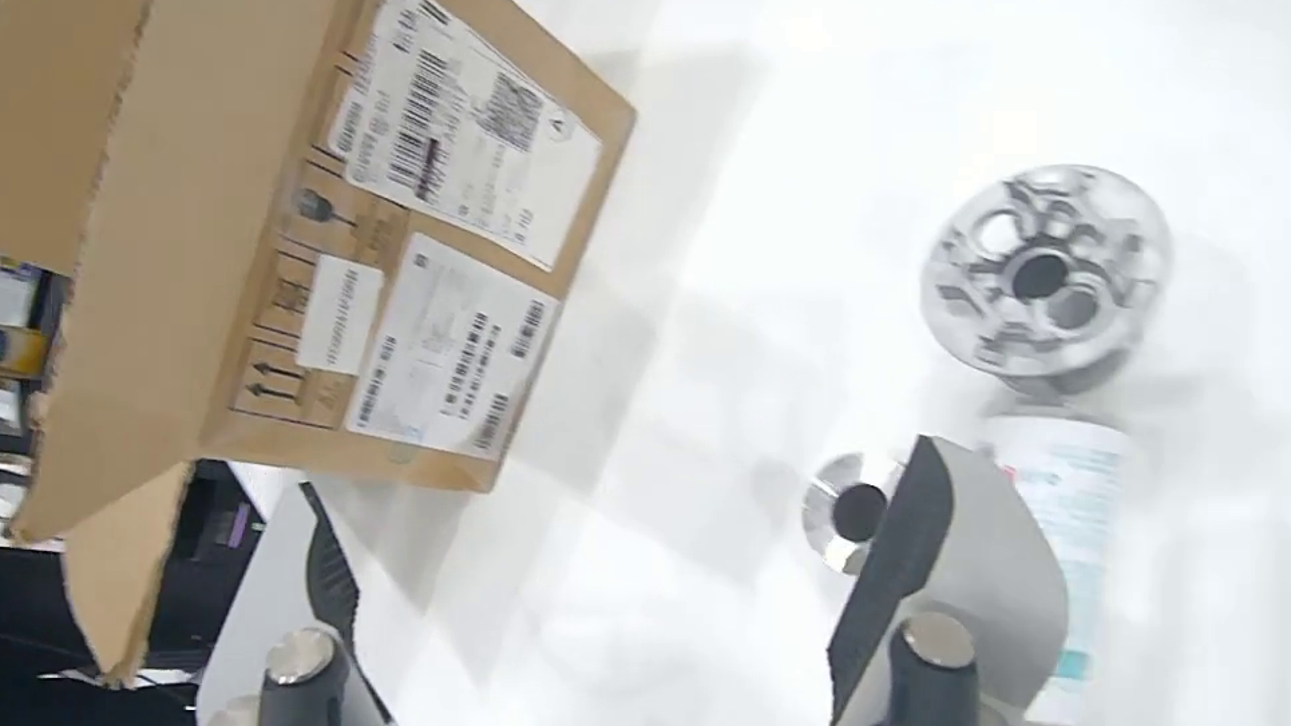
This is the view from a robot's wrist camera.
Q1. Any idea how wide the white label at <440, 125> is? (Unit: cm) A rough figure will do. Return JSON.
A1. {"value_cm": 8}

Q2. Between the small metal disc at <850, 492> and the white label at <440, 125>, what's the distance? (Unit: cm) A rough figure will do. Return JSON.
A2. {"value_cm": 22}

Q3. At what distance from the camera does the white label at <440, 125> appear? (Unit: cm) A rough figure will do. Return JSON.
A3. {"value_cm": 27}

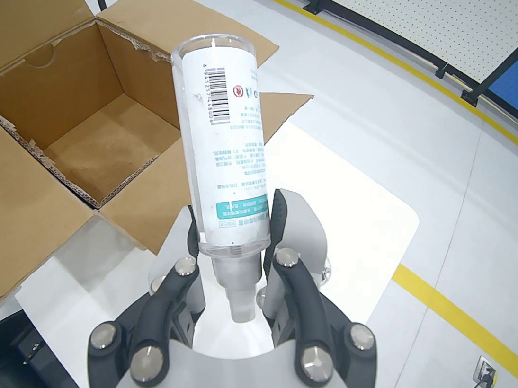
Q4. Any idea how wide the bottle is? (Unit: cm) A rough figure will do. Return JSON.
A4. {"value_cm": 3}

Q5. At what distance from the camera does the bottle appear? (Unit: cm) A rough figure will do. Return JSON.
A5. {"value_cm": 9}

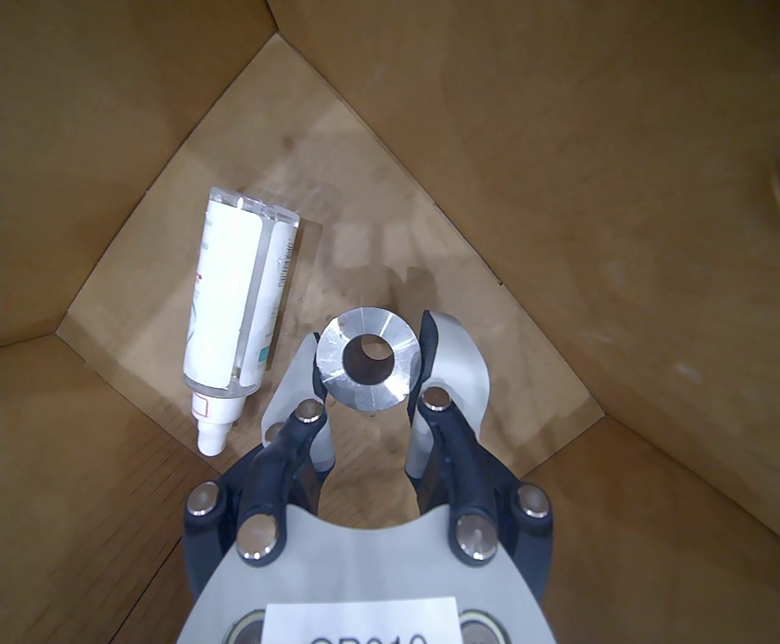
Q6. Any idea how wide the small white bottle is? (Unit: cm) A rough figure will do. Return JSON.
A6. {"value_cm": 4}

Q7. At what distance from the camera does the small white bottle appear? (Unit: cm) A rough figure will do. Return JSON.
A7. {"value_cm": 12}

